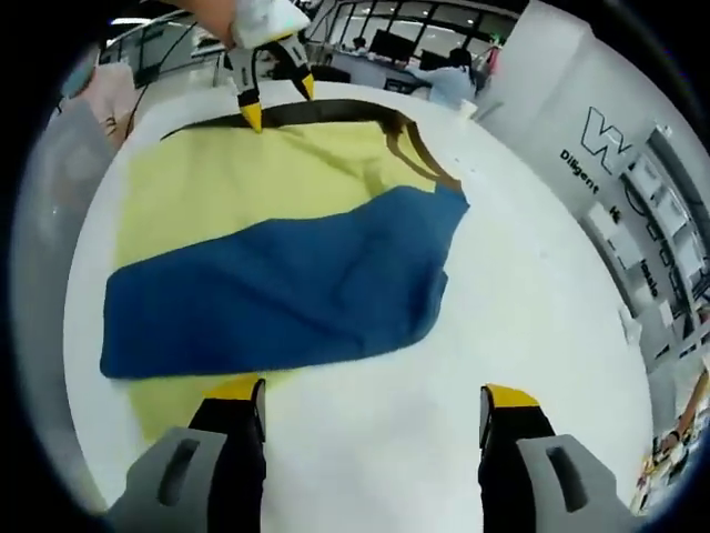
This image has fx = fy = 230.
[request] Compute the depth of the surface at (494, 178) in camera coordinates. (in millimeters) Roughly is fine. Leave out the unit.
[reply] 408
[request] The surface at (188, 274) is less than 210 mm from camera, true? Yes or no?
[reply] Yes.
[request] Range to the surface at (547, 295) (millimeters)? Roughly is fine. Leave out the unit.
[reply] 254
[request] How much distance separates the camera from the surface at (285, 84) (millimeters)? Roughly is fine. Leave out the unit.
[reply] 419
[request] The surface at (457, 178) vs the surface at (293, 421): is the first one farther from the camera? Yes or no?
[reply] Yes.
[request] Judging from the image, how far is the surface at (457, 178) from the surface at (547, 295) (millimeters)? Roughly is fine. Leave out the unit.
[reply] 225
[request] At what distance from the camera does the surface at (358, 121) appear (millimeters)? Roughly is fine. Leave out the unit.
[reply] 277
